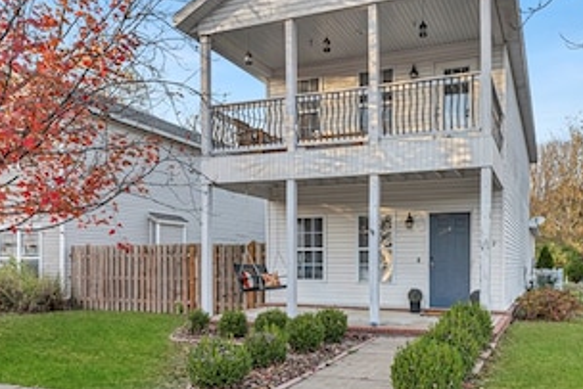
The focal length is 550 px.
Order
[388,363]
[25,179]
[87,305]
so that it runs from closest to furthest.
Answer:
[388,363]
[25,179]
[87,305]

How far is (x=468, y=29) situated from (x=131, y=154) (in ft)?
24.4

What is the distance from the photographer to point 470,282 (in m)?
11.8

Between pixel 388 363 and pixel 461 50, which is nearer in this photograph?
pixel 388 363

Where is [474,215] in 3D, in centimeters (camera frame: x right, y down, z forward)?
(420, 49, 1196)

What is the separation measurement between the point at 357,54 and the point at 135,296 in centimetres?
824

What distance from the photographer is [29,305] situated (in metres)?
14.1

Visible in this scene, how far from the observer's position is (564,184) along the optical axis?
32349mm

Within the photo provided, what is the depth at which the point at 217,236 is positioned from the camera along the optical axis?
20613 millimetres

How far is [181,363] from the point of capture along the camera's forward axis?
7.91m

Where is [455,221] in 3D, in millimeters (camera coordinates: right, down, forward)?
(3813, 635, 12154)

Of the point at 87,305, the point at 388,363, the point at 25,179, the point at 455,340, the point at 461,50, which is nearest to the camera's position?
the point at 455,340

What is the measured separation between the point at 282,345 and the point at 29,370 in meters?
3.33

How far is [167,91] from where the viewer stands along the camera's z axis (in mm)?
7820

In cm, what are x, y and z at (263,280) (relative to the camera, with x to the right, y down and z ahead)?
(-51, 185, 1145)

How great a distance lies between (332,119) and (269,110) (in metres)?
1.41

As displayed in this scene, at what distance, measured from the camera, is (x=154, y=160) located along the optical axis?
851 centimetres

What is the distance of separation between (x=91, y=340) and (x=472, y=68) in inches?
375

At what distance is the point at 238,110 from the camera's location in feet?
41.4

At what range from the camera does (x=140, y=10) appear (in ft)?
25.8

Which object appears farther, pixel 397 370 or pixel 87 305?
pixel 87 305

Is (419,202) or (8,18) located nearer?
(8,18)

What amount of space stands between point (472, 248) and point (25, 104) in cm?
889
